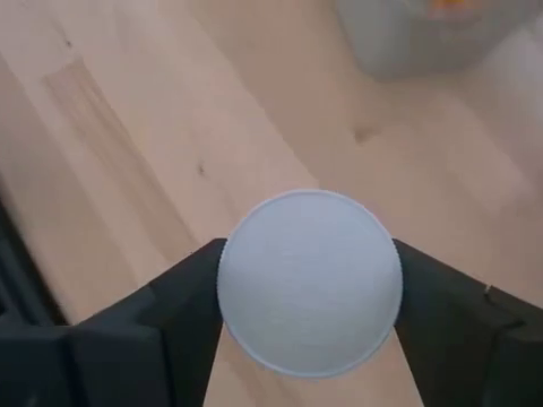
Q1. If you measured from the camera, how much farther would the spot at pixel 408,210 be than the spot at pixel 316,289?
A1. about 196 mm

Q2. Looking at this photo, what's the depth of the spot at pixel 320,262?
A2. about 91 mm

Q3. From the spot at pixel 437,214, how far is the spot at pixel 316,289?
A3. about 230 mm

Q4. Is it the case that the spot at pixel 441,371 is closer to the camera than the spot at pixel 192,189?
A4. yes

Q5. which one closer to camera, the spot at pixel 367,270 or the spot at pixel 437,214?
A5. the spot at pixel 367,270

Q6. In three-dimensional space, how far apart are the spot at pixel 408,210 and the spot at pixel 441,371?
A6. about 226 mm

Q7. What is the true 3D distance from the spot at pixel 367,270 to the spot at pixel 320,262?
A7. about 11 mm

